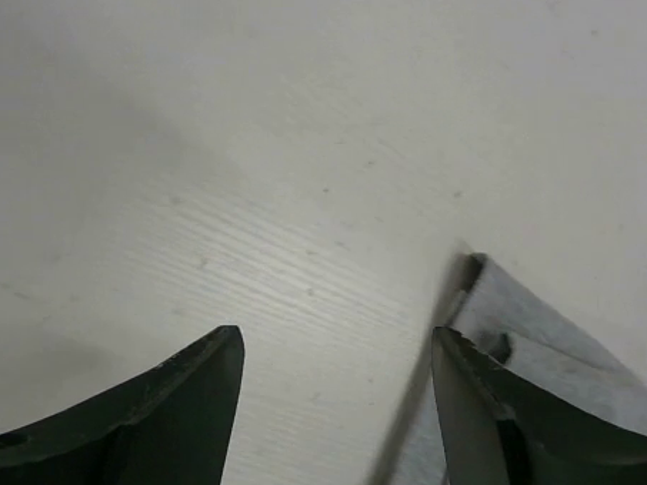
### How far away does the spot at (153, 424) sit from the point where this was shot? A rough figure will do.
9 cm

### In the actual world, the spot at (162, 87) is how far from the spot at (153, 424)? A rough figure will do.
16 cm

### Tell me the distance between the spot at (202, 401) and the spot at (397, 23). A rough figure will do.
23 cm

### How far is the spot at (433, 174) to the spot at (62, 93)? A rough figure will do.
17 cm

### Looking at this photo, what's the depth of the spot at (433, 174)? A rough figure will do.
28 cm

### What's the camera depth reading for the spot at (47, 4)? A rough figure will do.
20 cm

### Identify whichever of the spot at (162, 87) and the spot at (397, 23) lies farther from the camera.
the spot at (397, 23)

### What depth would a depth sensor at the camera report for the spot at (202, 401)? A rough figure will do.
11 cm

